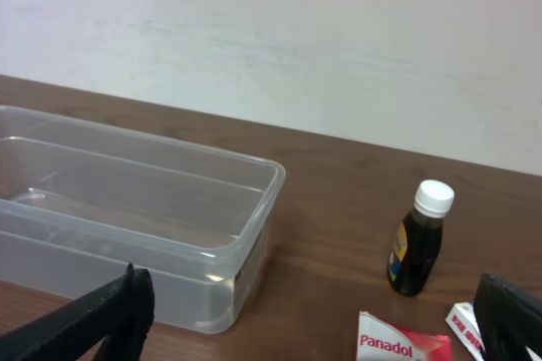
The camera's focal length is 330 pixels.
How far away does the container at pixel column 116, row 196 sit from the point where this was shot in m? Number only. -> 0.351
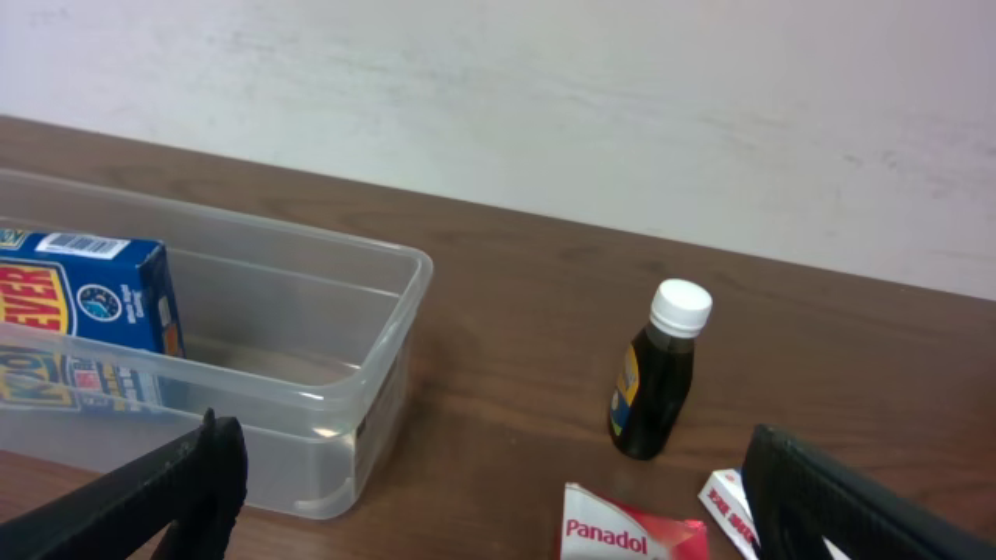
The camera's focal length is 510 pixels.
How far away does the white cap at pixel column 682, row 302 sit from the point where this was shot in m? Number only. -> 0.271
